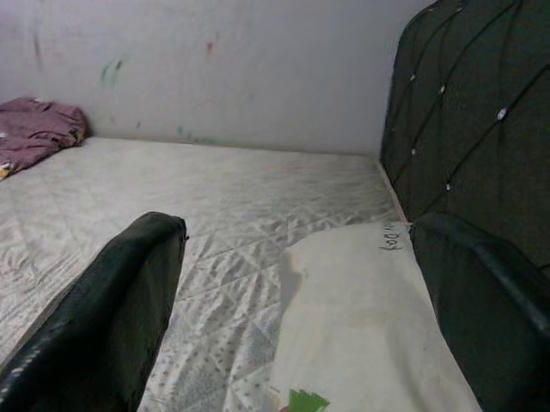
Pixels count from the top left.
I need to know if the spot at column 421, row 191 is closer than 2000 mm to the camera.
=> Yes.
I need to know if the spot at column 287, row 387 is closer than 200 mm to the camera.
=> No.
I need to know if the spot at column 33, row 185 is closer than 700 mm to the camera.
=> No.
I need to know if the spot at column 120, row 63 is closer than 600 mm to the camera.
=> No.
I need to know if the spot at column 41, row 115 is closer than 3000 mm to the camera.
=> Yes.
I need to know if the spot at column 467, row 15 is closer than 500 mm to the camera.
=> No.
